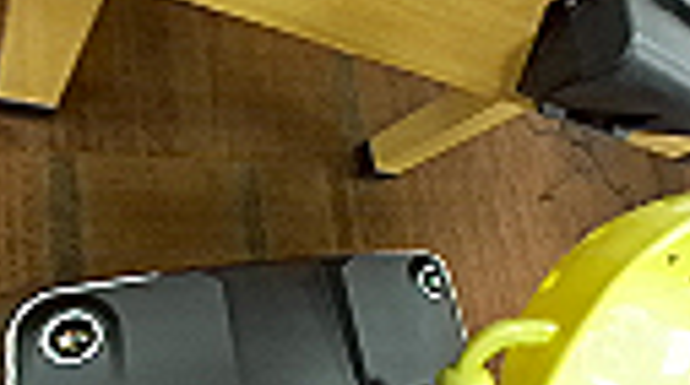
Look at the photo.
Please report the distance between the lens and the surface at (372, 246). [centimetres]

115.8

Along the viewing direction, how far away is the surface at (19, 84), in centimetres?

73.5

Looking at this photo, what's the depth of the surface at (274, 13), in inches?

11.5

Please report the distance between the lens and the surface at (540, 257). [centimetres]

150.5

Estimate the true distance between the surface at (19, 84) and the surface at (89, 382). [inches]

17.5

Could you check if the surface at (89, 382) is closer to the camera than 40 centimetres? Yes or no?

No.

